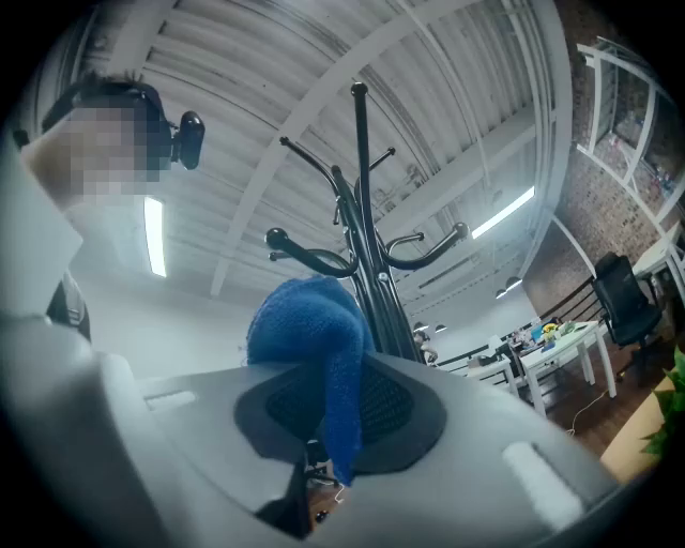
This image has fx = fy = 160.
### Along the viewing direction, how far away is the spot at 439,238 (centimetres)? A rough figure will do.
It's 274 centimetres away.

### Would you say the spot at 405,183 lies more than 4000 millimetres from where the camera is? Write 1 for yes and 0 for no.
0

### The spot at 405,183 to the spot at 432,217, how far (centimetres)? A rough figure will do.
Roughly 87 centimetres in a straight line.

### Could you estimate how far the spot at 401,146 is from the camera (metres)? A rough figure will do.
It's about 1.40 metres away.

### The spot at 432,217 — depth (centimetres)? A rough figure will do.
Roughly 231 centimetres from the viewpoint.

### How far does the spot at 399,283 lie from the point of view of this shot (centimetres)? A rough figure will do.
It's 389 centimetres away.

